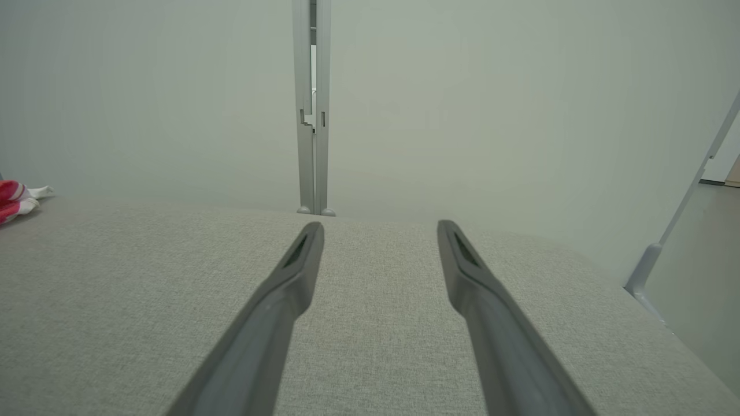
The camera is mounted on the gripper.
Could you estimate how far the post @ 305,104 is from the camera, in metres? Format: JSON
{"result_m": 0.696}
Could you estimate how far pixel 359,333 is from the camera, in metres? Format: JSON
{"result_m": 0.268}
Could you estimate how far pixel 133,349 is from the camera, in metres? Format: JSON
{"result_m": 0.233}
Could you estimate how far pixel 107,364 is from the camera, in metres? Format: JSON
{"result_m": 0.219}
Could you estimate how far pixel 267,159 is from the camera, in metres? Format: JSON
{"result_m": 0.762}
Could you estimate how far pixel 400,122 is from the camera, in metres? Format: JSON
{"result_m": 0.698}
